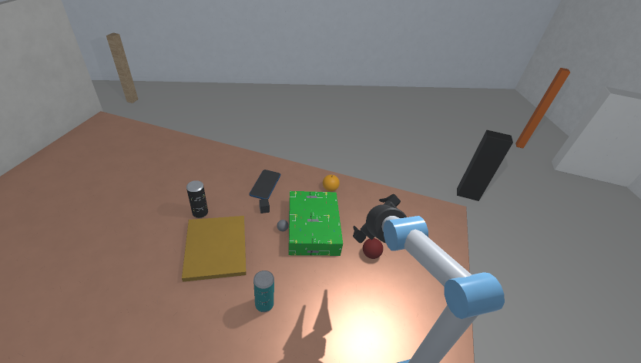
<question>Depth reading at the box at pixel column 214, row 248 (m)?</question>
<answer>1.072 m.</answer>
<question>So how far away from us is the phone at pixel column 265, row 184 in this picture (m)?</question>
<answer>1.323 m.</answer>
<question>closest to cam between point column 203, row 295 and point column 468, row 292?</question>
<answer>Point column 468, row 292.</answer>
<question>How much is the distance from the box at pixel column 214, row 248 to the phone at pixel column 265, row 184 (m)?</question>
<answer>0.341 m.</answer>
